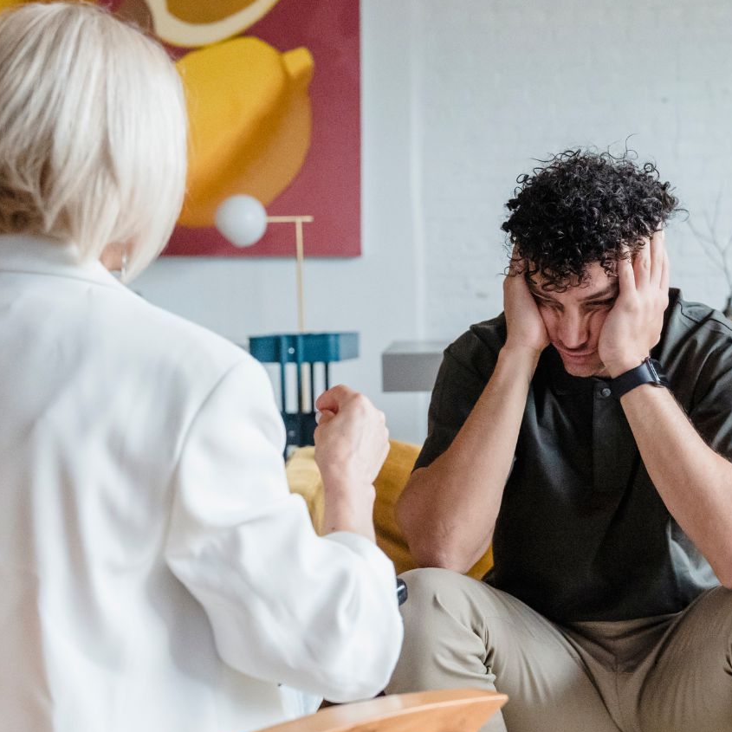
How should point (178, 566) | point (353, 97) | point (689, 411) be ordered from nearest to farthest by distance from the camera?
point (178, 566), point (689, 411), point (353, 97)

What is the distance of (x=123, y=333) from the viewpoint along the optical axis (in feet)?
2.84

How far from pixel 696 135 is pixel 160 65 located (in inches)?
152

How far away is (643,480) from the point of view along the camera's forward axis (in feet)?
5.35

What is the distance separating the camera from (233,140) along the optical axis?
4.34m

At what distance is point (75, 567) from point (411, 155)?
3.77m

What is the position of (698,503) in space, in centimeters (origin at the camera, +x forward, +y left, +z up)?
(144, -46, -19)

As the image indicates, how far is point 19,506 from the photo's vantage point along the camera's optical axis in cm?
84

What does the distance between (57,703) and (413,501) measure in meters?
0.89

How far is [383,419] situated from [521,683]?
22.0 inches

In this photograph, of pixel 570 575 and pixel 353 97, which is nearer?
pixel 570 575

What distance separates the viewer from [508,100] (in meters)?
4.46

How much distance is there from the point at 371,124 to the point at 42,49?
3635 millimetres

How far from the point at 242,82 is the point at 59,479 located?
372cm

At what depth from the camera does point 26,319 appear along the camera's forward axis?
875 millimetres

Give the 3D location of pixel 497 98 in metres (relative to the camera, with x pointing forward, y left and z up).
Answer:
(4.47, -0.56, 1.14)

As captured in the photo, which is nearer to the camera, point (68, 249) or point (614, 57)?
point (68, 249)

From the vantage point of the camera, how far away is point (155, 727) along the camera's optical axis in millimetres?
875

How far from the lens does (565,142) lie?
445 centimetres

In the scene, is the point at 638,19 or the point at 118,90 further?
the point at 638,19

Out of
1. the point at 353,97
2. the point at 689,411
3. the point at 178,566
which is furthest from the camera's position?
the point at 353,97

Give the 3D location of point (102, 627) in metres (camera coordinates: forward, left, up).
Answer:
(0.85, 0.21, -0.21)

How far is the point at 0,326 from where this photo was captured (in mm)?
877
